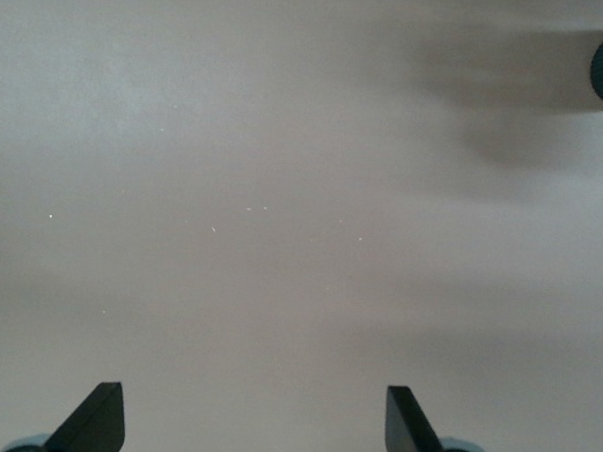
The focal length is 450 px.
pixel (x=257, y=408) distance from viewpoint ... 62.6 centimeters
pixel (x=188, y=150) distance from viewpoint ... 57.4 centimeters
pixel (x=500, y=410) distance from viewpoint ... 62.6 centimeters
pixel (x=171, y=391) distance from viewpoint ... 62.3 centimeters
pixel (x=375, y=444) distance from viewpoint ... 63.4 centimeters
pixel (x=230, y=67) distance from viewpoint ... 55.9 centimeters
